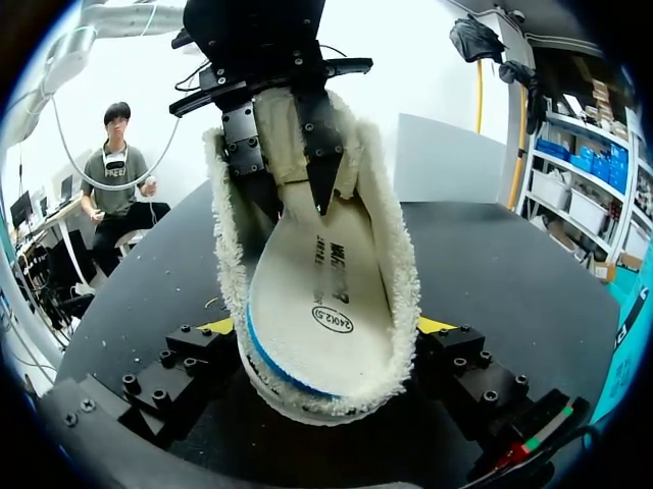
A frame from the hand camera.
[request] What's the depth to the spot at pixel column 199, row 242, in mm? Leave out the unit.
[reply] 205
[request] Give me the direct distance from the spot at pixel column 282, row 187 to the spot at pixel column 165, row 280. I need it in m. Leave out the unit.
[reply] 0.133
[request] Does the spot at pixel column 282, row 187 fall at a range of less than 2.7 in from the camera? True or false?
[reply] false
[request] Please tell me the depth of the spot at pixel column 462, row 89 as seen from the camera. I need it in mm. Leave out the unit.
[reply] 1171
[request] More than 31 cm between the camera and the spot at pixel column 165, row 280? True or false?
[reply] false
